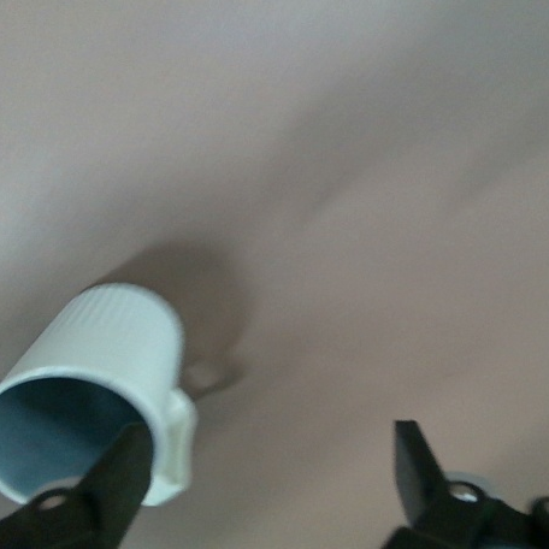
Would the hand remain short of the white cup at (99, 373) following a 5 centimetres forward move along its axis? No.
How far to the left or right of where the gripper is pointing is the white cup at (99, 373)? It's 0.073 metres to the left.
